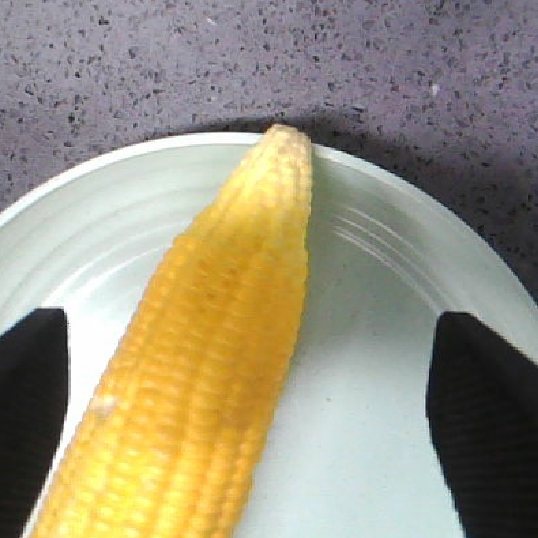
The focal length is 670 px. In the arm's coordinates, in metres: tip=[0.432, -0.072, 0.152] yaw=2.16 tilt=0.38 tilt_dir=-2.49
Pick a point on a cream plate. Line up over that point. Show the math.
Cream plate: at (347, 470)
Going straight down, the gripper lands at: (257, 322)
Offset right in the picture ~ 0.027 m
Offset up in the picture ~ -0.051 m
Picture right, in the arm's axes = (cos(yaw), sin(yaw)) = (cos(2.16), sin(2.16)) = (-0.556, 0.831)
Picture up, in the arm's axes = (-sin(yaw), cos(yaw)) = (-0.831, -0.556)
Move = offset right * picture right + offset up * picture up = 0.027 * (-0.556, 0.831) + (-0.051) * (-0.831, -0.556) = (0.027, 0.051) m
Goal = tip + move = (0.432, -0.072) + (0.027, 0.051) = (0.459, -0.021) m
Distance to move = sqrt(0.027**2 + 0.051**2) = 0.058 m
Lined up before the move (within 0.02 m)? 0.058 >= 0.02, so no
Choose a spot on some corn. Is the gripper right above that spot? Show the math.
Corn: at (161, 458)
Going straight down, the gripper lands at: (257, 322)
Offset right in the picture ~ -0.021 m
Offset up in the picture ~ -0.027 m
Picture right, in the arm's axes = (cos(yaw), sin(yaw)) = (cos(2.16), sin(2.16)) = (-0.556, 0.831)
Picture up, in the arm's axes = (-sin(yaw), cos(yaw)) = (-0.831, -0.556)
Move = offset right * picture right + offset up * picture up = -0.021 * (-0.556, 0.831) + (-0.027) * (-0.831, -0.556) = (0.034, -0.002) m
Goal = tip + move = (0.432, -0.072) + (0.034, -0.002) = (0.466, -0.074) m
Distance to move = sqrt(0.034**2 + (-0.002)**2) = 0.034 m
Lined up (within 0.02 m)? 0.034 >= 0.02, so no
